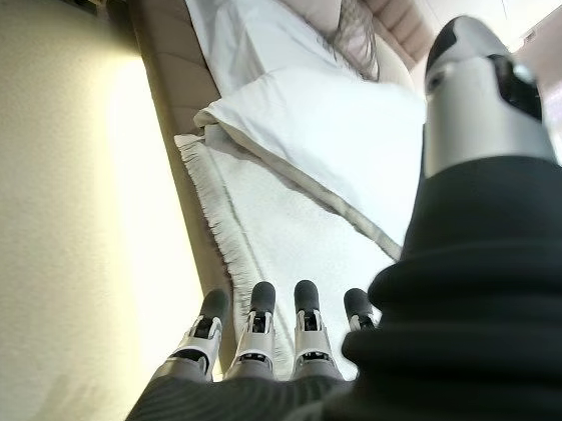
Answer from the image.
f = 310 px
<question>Looking at this photo, is point (16, 355) or point (53, 134) farther from where the picture was taken? Reply in plain English.</question>
<answer>Point (53, 134) lies farther out.</answer>
<question>I want to know how far point (14, 308) is from point (269, 73). Reply in plain English.</question>
<answer>About 0.631 m.</answer>
<question>dist point (128, 380) to point (53, 134)? Reply in plain English.</question>
<answer>About 0.550 m.</answer>
<question>I'd like to know how much farther point (269, 73) is than point (42, 357) from where the camera is. Reply in plain English.</question>
<answer>That's about 0.163 m.</answer>
<question>Can you tell how far point (14, 308) is from the camera? Reply in plain English.</question>
<answer>That's 0.496 m.</answer>
<question>Which is further into the scene, point (317, 0) or point (128, 380)? Reply in plain English.</question>
<answer>That would be point (317, 0).</answer>
